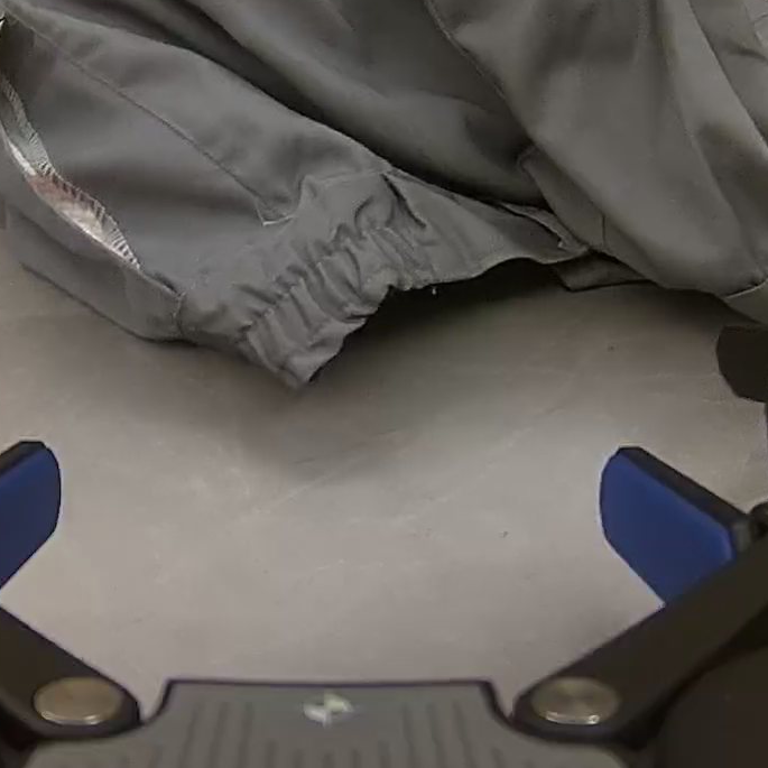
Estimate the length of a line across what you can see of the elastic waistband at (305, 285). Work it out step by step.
Actual size: about 11.0 cm
Opposite edges: (192, 339), (481, 204)
Apparent size = sqrt((481 - 192)^2 + (339 - 204)^2) = 319 px
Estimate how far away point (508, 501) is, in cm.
24.6
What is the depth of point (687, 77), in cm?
27.0
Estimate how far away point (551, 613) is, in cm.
21.4
